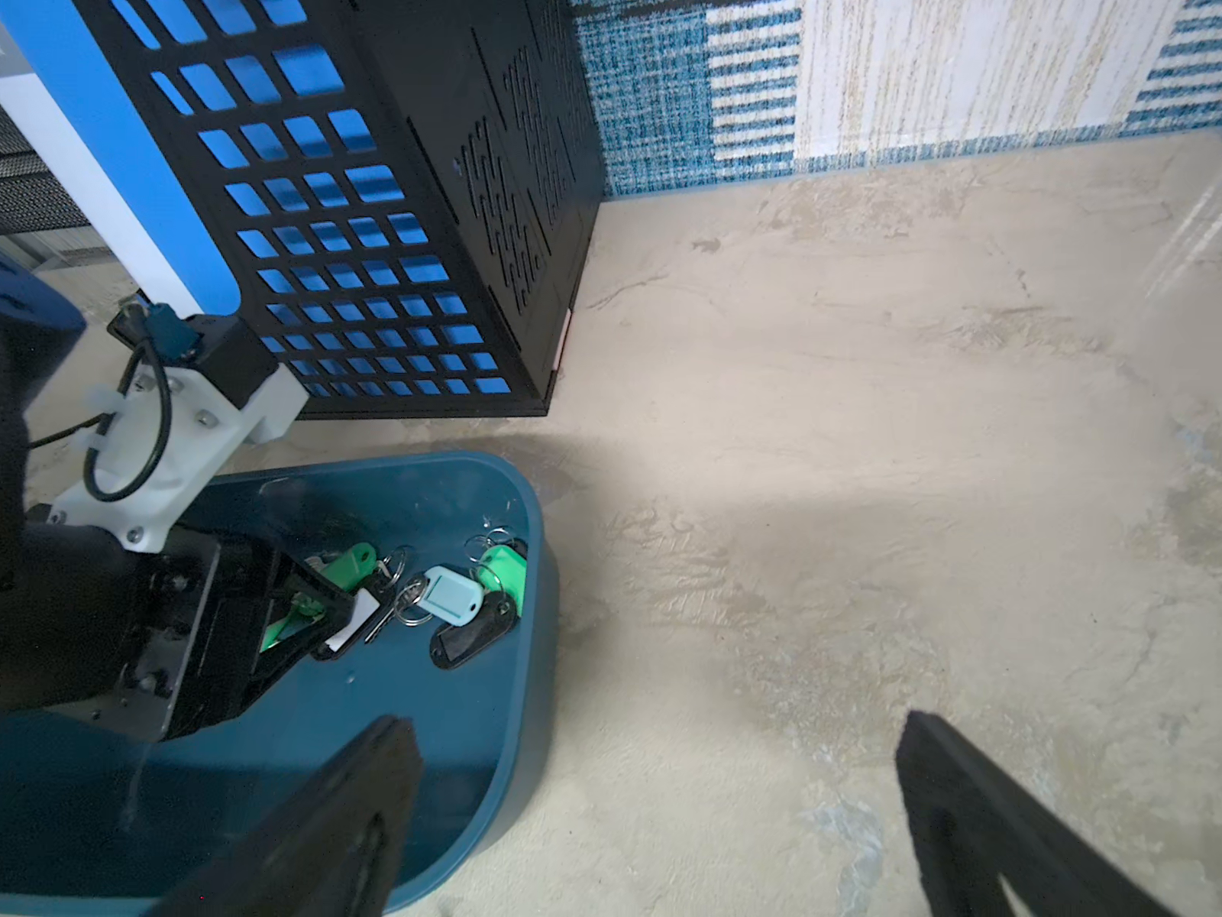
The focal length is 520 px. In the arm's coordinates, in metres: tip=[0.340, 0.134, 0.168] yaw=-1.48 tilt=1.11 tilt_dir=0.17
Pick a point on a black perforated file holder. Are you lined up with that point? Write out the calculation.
Black perforated file holder: pixel (376, 138)
Where the gripper would land if it went straight down: (714, 815)
Offset right in the image ≈ -0.113 m
Offset up in the image ≈ 0.206 m
Image right, in the arm's axes = (cos(yaw), sin(yaw)) = (cos(-1.48), sin(-1.48)) = (0.091, -0.996)
Image up, in the arm's axes = (-sin(yaw), cos(yaw)) = (0.996, 0.091)
Move = offset right * image right + offset up * image up = -0.113 * (0.091, -0.996) + 0.206 * (0.996, 0.091) = (0.195, 0.131) m
New position = tip + move = (0.340, 0.134) + (0.195, 0.131) = (0.535, 0.265) m
Length of the move = sqrt(0.195^2 + 0.131^2) = 0.235 m
Lined up (within 0.02 m)? 0.235 >= 0.02, so no
